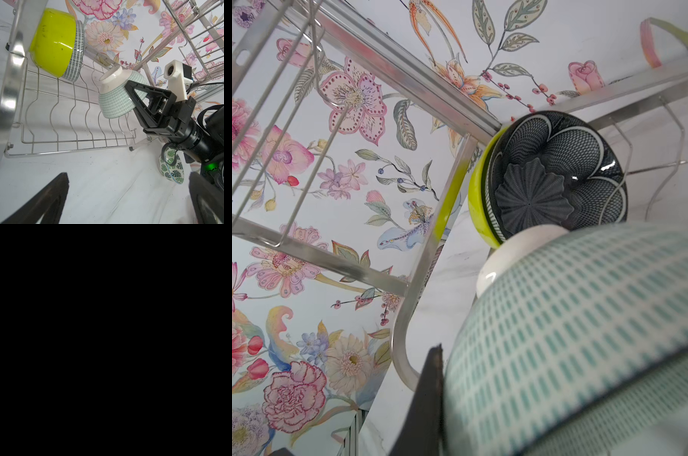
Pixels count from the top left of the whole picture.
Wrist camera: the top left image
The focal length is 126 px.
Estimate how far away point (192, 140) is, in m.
0.218
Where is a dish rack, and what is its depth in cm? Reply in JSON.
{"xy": [60, 124], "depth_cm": 27.8}
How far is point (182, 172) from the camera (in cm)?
47.7
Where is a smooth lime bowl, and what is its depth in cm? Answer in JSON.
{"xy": [52, 42], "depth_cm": 19.7}
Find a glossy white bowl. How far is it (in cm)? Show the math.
Location: (116, 101)
Opposite edges: (103, 115), (131, 69)
Apparent size = sqrt((131 - 103)^2 + (115 - 69)^2) = 54 px
Physical size: about 9.4 cm
Depth = focal length * physical size / apparent size = 126 * 9.4 / 54 = 21.9 cm
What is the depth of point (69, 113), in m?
0.305
